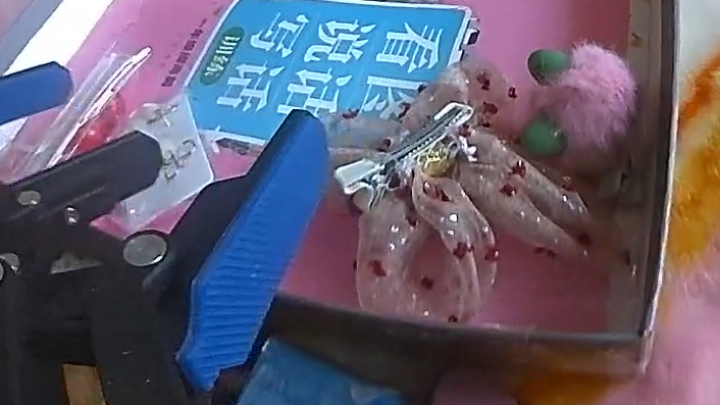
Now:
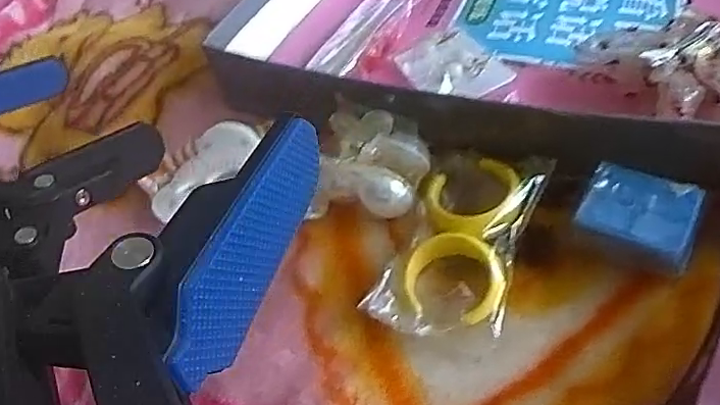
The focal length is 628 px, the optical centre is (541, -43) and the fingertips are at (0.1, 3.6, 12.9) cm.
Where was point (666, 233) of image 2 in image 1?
out of view
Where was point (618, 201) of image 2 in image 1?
[284, 398]
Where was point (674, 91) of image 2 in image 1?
[377, 231]
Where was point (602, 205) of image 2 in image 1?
[264, 400]
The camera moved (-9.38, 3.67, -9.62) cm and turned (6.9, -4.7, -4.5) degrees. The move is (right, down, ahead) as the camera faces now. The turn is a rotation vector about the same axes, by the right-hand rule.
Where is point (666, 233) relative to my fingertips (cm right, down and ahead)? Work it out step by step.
Match in image 1: out of view, so can't triangulate
Depth ≈ 19.8 cm
Right of the camera ≈ 4.3 cm
Down from the camera ≈ 9.5 cm
Offset = (right, down, depth) - fingertips = (4.3, 9.5, 19.8) - (0.1, 3.6, 12.9) = (4.2, 5.9, 6.9) cm
Would closing now pinch that exact spot? no
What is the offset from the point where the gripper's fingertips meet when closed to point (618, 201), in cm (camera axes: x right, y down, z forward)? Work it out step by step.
Match in image 1: (284, 398)
Lens distortion: too large to triangulate
Depth ≈ 21.0 cm
Right of the camera ≈ 2.7 cm
Down from the camera ≈ 8.7 cm
Offset = (right, down, depth) - fingertips = (2.7, 8.7, 21.0) - (0.1, 3.6, 12.9) = (2.6, 5.1, 8.1) cm
Would closing now pinch that exact spot? no
